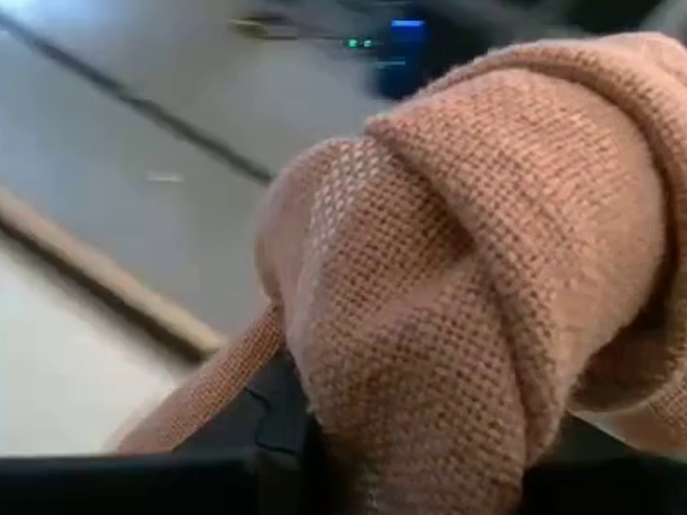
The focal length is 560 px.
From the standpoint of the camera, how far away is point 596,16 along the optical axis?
2599mm

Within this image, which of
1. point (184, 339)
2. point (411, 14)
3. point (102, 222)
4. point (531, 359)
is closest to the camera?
point (531, 359)

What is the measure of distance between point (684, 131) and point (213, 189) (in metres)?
2.00

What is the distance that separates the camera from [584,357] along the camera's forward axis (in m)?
0.07

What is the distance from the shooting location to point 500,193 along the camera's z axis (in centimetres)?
6.7

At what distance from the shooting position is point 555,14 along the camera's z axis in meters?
2.56

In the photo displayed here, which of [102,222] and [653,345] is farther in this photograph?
[102,222]

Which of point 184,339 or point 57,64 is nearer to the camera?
point 184,339

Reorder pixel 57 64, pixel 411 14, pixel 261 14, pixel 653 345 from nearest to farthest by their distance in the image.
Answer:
pixel 653 345, pixel 57 64, pixel 411 14, pixel 261 14

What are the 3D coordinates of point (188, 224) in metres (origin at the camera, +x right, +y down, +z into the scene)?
(-0.516, -0.112, 1.829)

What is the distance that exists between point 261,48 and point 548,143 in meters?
3.01

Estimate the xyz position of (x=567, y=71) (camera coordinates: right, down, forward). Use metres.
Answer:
(0.031, -0.026, 0.078)

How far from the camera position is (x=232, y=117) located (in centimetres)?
234.4

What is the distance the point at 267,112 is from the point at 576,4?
1517mm

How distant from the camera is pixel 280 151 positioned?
90.30 inches

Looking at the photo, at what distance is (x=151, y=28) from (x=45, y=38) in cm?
51.1

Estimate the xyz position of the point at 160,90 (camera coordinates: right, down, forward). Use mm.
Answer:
(-773, -706, 2302)

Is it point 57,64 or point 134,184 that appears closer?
point 134,184

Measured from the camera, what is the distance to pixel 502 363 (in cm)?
6.4

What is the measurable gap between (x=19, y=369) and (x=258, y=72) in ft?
7.97

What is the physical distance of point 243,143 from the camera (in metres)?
2.24

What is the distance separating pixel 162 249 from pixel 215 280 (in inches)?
7.67

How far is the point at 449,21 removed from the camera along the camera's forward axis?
2.63 metres
